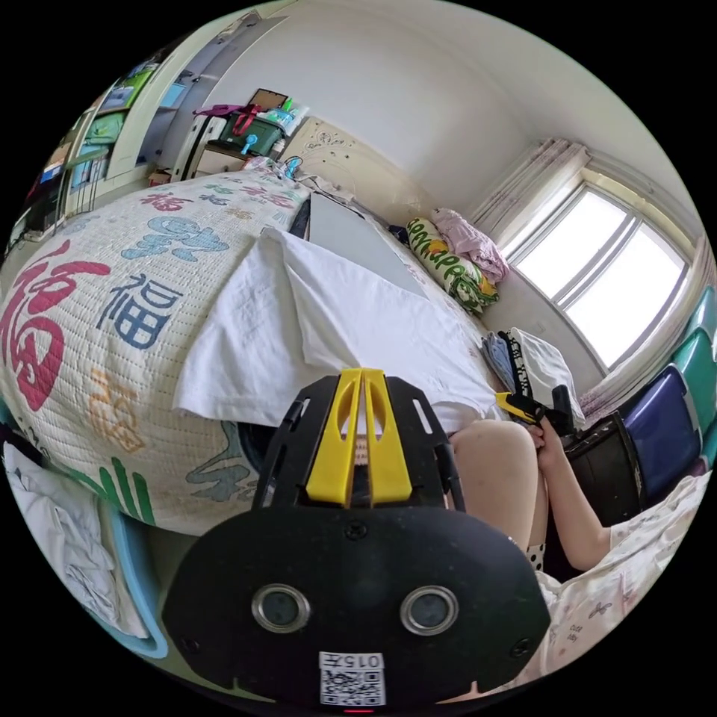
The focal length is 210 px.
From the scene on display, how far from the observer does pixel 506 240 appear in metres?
2.34

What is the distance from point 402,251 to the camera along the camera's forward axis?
6.770ft

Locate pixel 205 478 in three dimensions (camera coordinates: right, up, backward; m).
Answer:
(-0.249, -0.178, -0.255)

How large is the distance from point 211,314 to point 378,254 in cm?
106.7

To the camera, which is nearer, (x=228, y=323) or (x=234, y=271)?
(x=228, y=323)

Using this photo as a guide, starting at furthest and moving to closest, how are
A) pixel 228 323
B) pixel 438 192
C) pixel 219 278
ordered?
pixel 438 192 > pixel 219 278 > pixel 228 323

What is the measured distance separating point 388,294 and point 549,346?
1.30m

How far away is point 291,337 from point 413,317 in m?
0.43

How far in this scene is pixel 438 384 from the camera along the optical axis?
0.47m

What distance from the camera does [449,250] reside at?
218.2 centimetres

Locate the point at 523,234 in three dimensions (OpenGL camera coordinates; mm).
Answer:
(2531, 2059, -2266)

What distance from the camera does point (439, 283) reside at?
222.8cm

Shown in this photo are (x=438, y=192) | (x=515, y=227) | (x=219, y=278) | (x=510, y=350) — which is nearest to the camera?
(x=219, y=278)

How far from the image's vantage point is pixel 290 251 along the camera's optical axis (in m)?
0.48

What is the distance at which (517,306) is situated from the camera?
7.174 ft

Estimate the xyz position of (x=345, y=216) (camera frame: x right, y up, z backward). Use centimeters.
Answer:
(-12.6, 128.0, -151.7)

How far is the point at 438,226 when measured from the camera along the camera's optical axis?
245.0cm

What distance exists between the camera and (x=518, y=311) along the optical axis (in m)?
2.17

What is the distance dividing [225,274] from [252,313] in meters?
0.16

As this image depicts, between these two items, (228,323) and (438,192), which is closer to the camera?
(228,323)

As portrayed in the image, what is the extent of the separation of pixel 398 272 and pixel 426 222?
237.2 cm

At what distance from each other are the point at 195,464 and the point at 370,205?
376.1 centimetres
